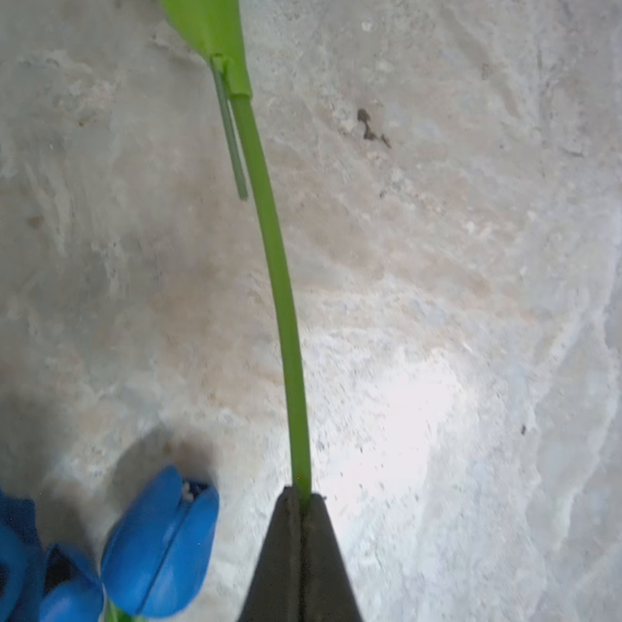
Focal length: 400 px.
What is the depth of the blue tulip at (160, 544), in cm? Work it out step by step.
True size ≈ 3.4 cm
Edge pixels: (117, 523), (207, 568)
Size in pixels = sqrt((207 - 117)^2 + (568 - 523)^2) = 101 px
Distance from the camera = focal length * true size / size in pixels = 400 * 3.4 / 101 = 13.5 cm
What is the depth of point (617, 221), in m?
0.157
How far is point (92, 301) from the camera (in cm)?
15.0
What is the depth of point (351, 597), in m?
0.062
